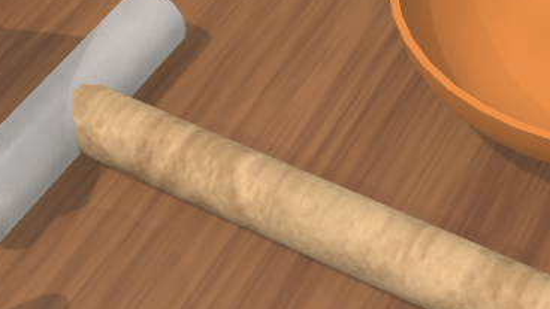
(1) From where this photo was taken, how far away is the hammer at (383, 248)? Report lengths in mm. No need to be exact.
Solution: About 391 mm
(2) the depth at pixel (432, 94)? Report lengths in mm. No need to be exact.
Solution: About 466 mm
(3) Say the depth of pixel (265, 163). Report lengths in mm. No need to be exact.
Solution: About 412 mm
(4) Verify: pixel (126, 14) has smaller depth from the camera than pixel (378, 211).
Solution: No
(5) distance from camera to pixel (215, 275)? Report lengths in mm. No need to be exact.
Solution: About 415 mm
